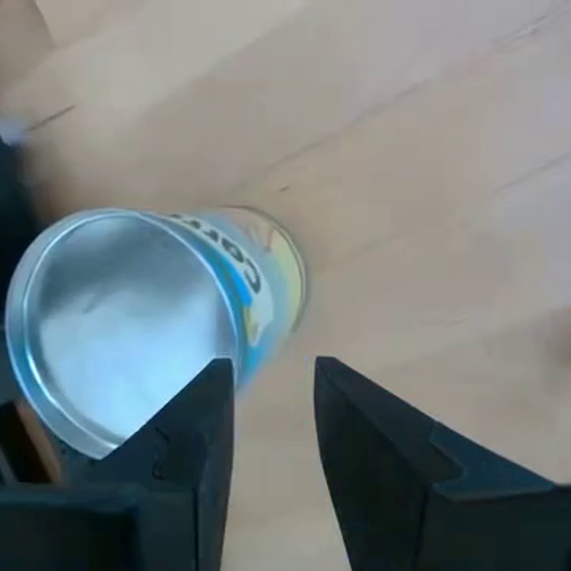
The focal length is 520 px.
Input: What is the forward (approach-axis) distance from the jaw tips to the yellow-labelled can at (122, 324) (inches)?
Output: around 1.4 inches
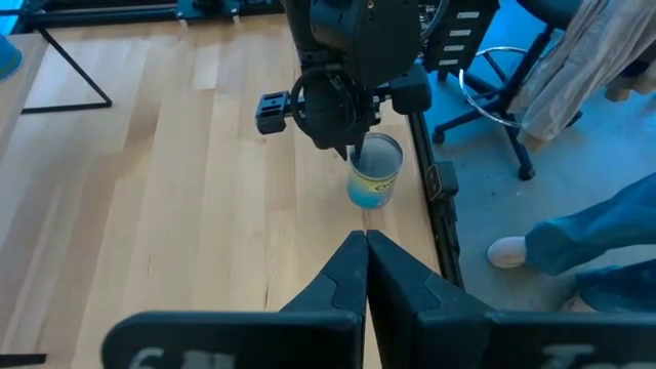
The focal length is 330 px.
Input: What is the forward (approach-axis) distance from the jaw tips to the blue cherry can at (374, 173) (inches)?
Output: around 11.7 inches
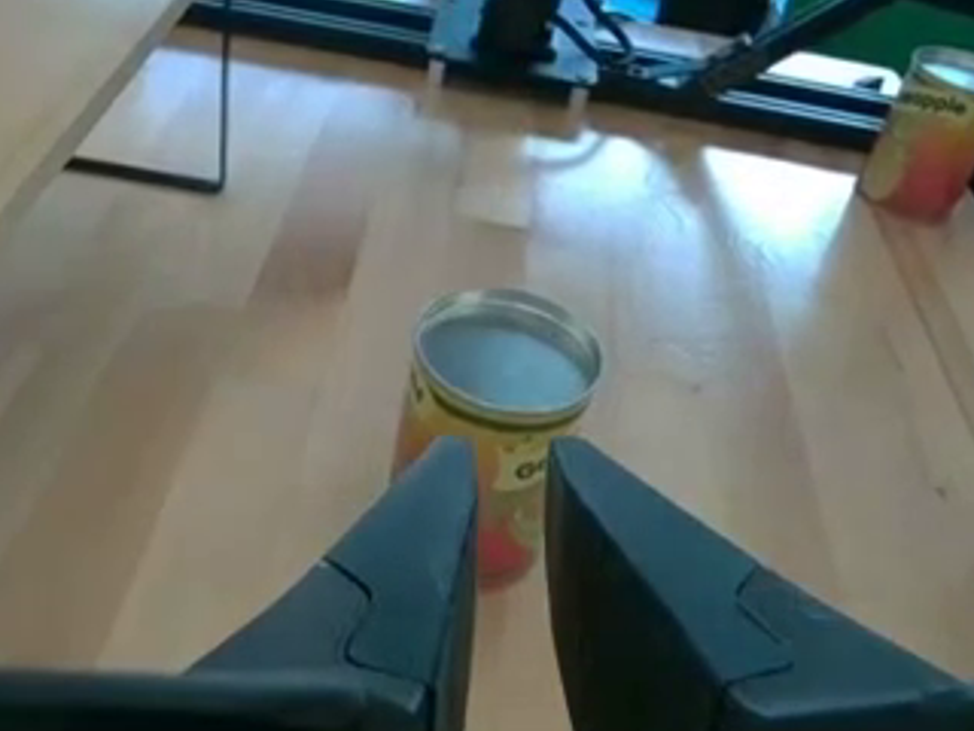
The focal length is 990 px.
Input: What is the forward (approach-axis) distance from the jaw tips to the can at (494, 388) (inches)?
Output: around 8.2 inches
